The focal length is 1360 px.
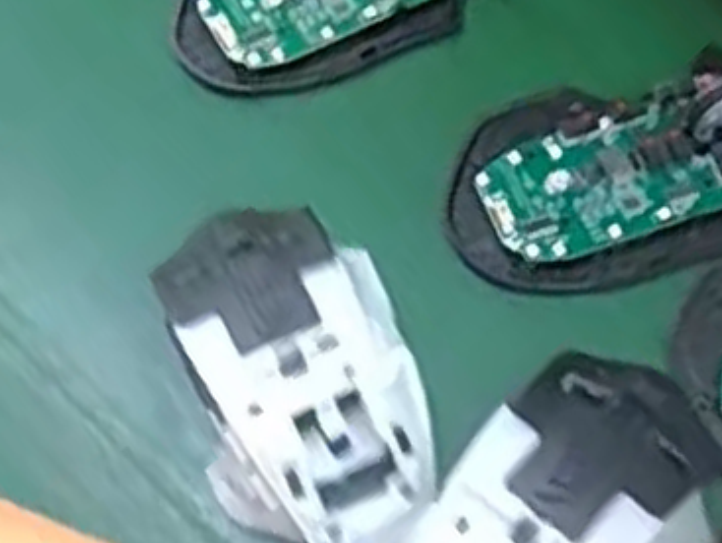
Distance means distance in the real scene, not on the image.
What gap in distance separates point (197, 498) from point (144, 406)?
0.115 ft

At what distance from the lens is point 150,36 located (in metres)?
0.49

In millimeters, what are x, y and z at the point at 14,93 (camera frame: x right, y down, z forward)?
(-122, -63, 483)

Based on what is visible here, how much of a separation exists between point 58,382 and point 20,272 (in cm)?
4.4

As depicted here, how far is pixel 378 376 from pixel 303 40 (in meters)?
0.14

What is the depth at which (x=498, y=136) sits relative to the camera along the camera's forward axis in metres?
0.46

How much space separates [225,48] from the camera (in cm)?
47.7

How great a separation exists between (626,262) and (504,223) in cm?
4.1

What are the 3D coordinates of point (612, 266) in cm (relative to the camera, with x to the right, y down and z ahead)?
(8.0, -0.2, 43.4)

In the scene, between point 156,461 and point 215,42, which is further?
point 215,42

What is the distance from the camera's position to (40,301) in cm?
44.7

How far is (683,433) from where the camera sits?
0.40 meters

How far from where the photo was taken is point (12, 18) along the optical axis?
50.1 cm

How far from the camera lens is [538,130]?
0.45m

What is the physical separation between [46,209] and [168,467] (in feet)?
0.34

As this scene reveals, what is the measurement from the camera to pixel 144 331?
0.43m

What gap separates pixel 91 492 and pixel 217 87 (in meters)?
0.15

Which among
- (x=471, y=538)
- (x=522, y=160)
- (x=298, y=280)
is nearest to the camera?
(x=471, y=538)

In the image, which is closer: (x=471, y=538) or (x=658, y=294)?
(x=471, y=538)

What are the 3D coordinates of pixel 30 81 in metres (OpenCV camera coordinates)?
(-0.117, -0.067, 0.484)

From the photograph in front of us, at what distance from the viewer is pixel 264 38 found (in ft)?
1.57

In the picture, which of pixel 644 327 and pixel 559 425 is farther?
pixel 644 327

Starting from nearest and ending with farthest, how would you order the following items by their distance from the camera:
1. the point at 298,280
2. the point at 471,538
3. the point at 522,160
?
the point at 471,538 < the point at 298,280 < the point at 522,160
